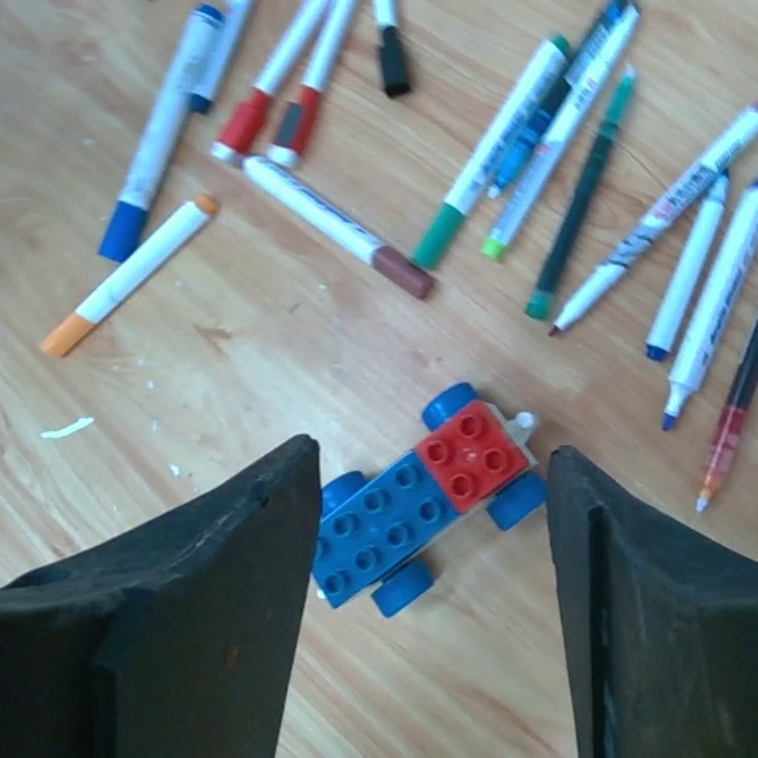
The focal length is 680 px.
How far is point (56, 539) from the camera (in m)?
0.356
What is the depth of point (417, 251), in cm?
31.2
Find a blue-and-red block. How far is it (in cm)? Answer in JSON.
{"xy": [468, 466], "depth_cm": 25.7}
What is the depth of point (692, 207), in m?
0.293
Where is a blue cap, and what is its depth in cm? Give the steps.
Location: (119, 243)
Edge pixels: (113, 261), (133, 206)
Span in pixels = √((133 - 113)² + (261 - 206)²) = 59 px
Actual span ≈ 3.1 cm
Distance = focal length · actual span / span in pixels = 680 · 3.1 / 59 = 35.7 cm
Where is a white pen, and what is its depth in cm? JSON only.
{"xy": [752, 217], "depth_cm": 27.6}
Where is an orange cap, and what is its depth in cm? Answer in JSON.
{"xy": [63, 338], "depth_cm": 35.9}
